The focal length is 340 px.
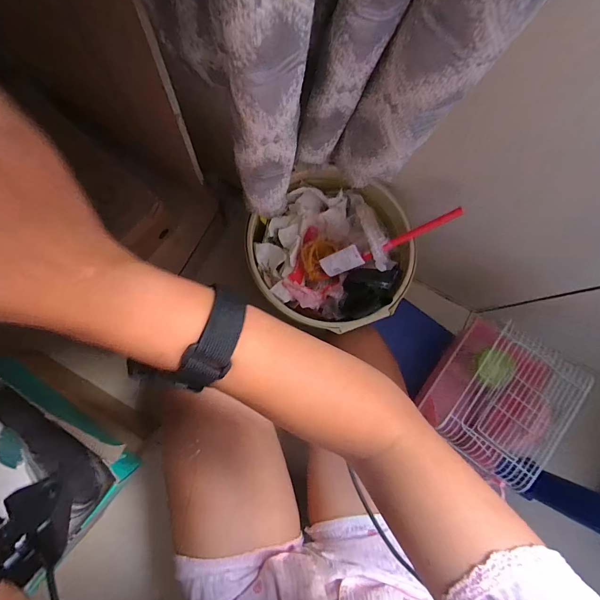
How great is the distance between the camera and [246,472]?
1.437 ft

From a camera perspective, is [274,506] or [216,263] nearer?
[274,506]

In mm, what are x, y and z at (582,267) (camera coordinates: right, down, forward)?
(466, -52, 592)

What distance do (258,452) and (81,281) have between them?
1.215ft

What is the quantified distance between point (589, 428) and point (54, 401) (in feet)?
4.35

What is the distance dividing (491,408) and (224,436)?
412mm

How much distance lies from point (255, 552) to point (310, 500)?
0.12 m

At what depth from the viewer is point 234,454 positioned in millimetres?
437

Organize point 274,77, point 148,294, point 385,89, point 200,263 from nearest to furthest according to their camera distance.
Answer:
point 274,77 → point 148,294 → point 385,89 → point 200,263

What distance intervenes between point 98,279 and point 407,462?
0.21m

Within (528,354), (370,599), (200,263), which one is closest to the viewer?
(370,599)

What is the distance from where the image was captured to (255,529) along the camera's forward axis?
42.2 centimetres

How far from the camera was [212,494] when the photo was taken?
421mm

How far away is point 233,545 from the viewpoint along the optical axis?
408 mm

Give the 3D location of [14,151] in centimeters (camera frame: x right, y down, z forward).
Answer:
(-11.6, -6.0, 13.5)

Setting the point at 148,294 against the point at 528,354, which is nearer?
the point at 148,294

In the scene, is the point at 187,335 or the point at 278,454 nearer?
the point at 187,335

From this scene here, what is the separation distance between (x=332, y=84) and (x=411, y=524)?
26.1 centimetres

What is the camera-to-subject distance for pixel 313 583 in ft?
1.22

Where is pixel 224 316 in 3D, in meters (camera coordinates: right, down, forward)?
(-0.045, 0.010, 0.193)

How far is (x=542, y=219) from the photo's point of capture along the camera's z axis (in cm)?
71.5

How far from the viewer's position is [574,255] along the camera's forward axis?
2.020 feet

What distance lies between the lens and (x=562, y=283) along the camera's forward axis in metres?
0.63
